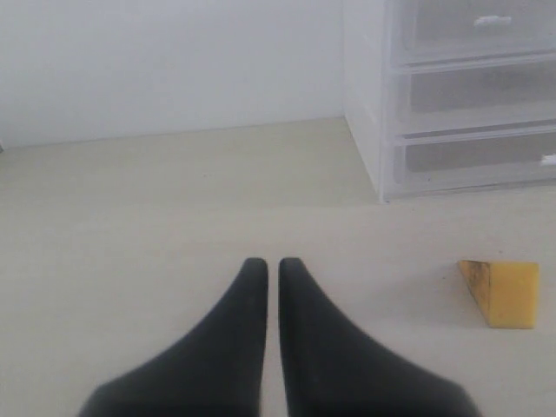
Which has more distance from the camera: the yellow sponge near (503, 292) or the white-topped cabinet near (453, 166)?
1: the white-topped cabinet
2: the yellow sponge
1

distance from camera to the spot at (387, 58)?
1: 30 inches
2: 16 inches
2

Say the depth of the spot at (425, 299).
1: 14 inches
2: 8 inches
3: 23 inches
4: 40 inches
1

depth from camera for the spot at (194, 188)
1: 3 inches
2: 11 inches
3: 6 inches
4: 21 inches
4

